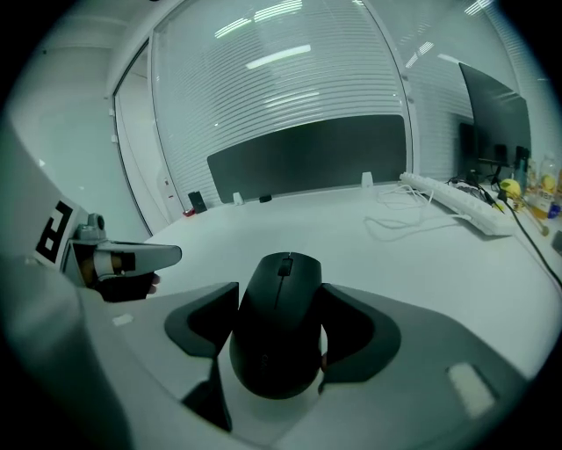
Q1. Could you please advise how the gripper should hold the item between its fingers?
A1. Gently, by its sides.

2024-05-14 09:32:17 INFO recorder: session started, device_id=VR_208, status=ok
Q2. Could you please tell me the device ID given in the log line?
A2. The device ID is VR_208.

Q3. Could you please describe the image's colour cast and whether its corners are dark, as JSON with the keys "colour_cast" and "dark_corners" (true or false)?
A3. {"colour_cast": "green", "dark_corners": true}

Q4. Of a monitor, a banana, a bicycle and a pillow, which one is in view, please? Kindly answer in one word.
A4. Monitor

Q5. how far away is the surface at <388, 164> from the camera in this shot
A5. 37.2 centimeters.

